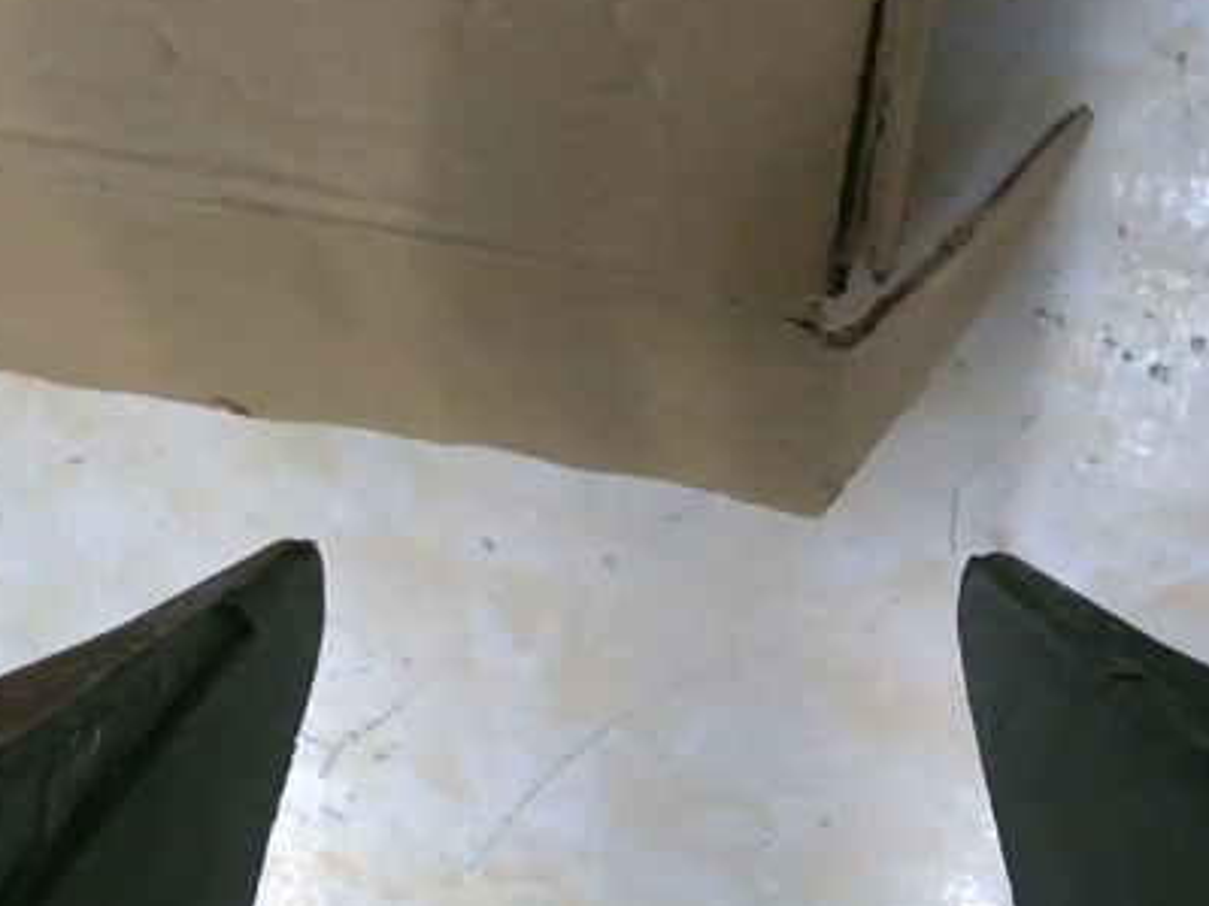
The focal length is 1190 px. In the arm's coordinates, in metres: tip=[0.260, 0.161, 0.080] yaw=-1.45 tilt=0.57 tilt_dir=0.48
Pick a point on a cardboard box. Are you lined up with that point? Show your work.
Cardboard box: at (1, 113)
Going straight down, the gripper lands at: (719, 407)
Error right in the image ≈ -0.081 m
Error up in the image ≈ 0.055 m
Image right, in the arm's axes = (cos(yaw), sin(yaw)) = (cos(-1.45), sin(-1.45)) = (0.121, -0.993)
Image up, in the arm's axes = (-sin(yaw), cos(yaw)) = (0.993, 0.121)
Move = error right × image right + error up × image up = -0.081 × (0.121, -0.993) + 0.055 × (0.993, 0.121) = (0.045, 0.087) m
New position = tip + move = (0.260, 0.161) + (0.045, 0.087) = (0.305, 0.248) m
Length of the move = √(0.045² + 0.087²) = 0.098 m
Lined up (within 0.02 m)? 0.098 ≥ 0.02, so no
